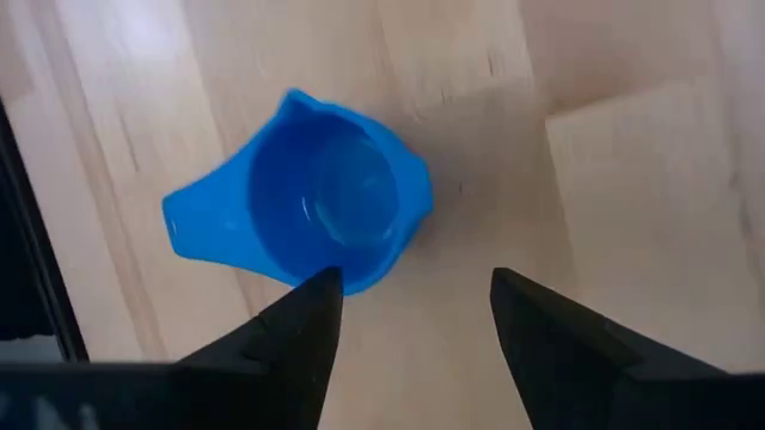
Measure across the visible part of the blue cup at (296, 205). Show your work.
Real size ≈ 6.0 cm
Edge pixels: (271, 276), (333, 104)
Apparent size = √((333 - 271)² + (276 - 104)²) = 183 px
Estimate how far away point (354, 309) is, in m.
0.16
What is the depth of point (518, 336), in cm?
8.5
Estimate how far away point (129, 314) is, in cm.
23.1
